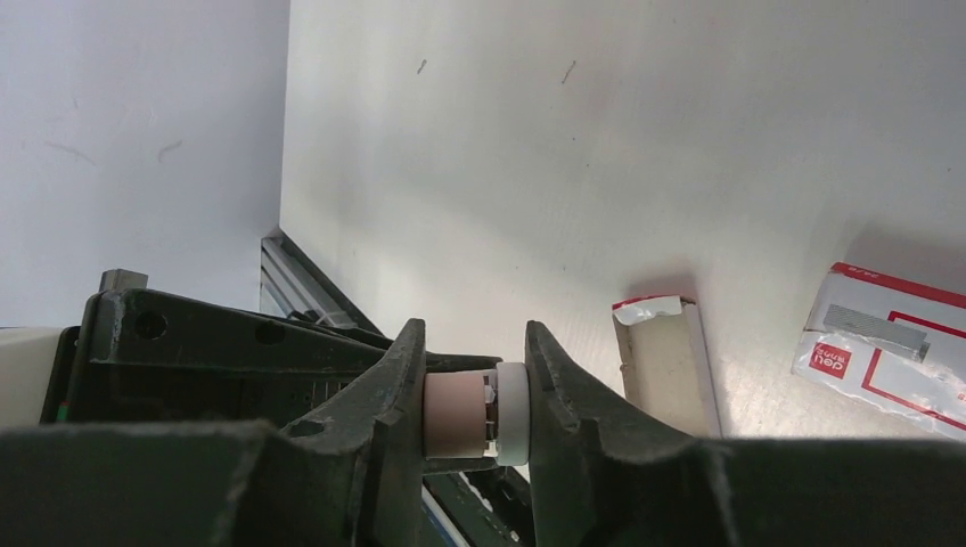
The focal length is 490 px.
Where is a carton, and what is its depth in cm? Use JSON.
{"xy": [900, 354], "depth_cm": 14.2}
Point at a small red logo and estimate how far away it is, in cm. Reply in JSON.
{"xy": [832, 360], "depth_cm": 15.7}
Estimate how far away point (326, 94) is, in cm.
49.8
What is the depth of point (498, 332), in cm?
30.9
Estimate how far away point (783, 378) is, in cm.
18.1
